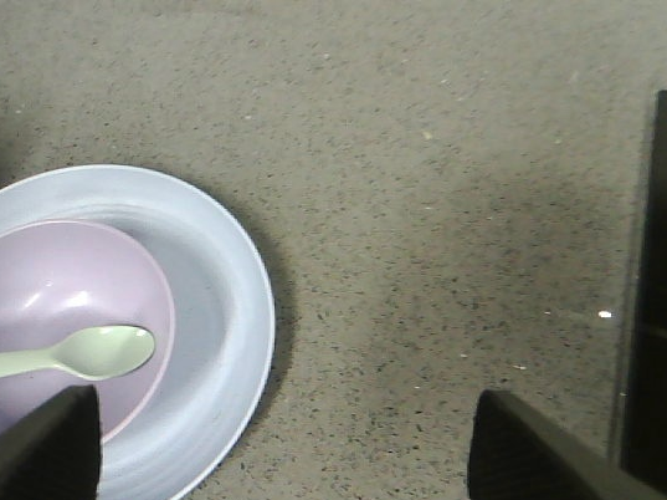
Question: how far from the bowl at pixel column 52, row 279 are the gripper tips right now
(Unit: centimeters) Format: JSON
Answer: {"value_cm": 29.0}

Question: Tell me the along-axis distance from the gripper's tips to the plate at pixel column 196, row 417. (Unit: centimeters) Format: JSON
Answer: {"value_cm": 19.0}

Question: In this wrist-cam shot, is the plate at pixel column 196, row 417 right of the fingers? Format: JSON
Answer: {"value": false}

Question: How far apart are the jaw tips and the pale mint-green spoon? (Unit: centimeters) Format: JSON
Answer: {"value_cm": 25.5}

